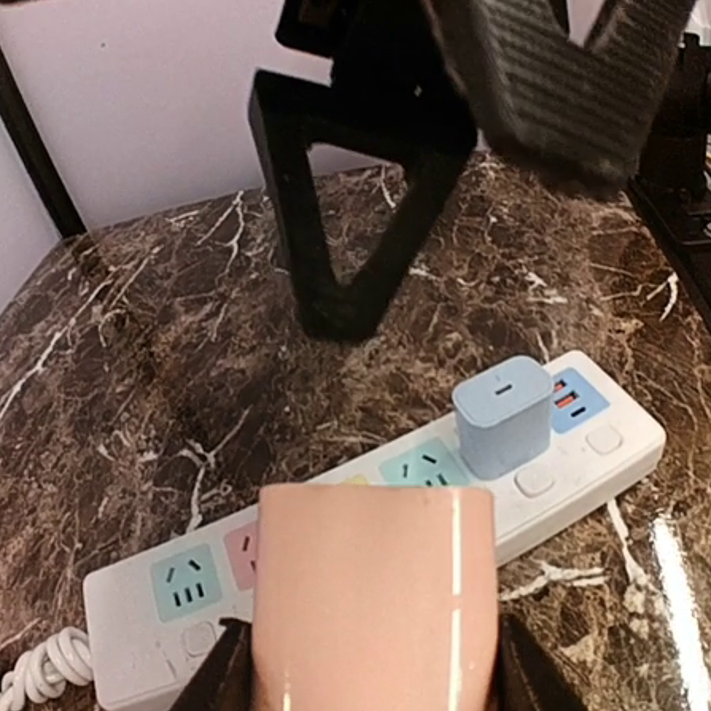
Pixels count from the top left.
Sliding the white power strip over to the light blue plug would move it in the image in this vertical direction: up.
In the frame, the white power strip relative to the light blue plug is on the left.
